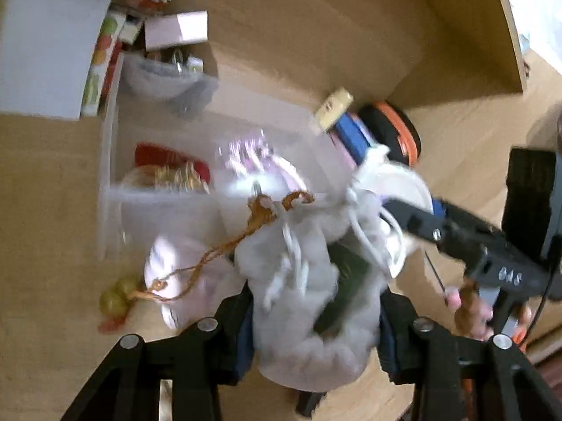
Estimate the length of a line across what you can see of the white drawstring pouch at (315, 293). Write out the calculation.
Physical size ≈ 4.8 cm
Edges: (253, 304), (387, 281)
Size in the image = √((387 - 253)² + (304 - 281)²) = 136 px
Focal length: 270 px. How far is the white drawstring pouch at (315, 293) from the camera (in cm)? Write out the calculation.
Depth = focal length · physical size / size in the image = 270 · 4.8 / 136 = 9.5 cm
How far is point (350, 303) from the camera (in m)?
0.090
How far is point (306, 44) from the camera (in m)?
0.389
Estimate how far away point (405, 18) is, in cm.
40.4
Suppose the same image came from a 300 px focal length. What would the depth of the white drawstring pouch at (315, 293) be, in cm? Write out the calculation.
Depth = focal length · physical size / size in the image = 300 · 4.8 / 136 = 10.6 cm
